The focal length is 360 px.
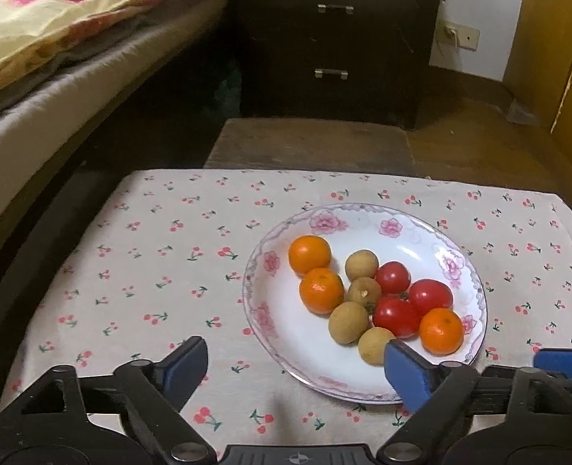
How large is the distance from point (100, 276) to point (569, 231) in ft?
1.71

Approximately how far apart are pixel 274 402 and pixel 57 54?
409 millimetres

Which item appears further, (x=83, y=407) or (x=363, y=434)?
(x=363, y=434)

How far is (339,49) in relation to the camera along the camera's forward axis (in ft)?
2.98

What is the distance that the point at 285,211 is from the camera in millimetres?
370

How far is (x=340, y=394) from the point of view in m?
0.19

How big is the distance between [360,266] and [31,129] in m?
0.31

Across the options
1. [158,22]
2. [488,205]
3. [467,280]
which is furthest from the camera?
[158,22]

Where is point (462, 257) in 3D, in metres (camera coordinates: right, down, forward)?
(0.148, 0.019, 0.277)

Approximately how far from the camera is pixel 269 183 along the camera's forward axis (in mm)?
400

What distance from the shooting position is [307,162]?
45.3 centimetres

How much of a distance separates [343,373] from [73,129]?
1.166ft

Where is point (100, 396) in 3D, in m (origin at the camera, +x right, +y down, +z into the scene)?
(-0.052, 0.044, 0.082)

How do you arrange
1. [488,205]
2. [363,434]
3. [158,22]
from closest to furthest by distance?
[363,434] < [488,205] < [158,22]

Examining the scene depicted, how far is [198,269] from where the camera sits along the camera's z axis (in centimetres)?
31.1

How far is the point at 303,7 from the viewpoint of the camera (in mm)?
832

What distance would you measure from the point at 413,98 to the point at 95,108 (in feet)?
2.96

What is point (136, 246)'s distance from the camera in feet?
1.08

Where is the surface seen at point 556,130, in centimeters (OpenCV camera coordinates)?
(84.4, -34.5, 87.1)

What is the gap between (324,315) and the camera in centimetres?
26.8

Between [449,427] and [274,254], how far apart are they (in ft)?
0.76

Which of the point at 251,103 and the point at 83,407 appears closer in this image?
the point at 83,407

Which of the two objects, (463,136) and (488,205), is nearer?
(488,205)
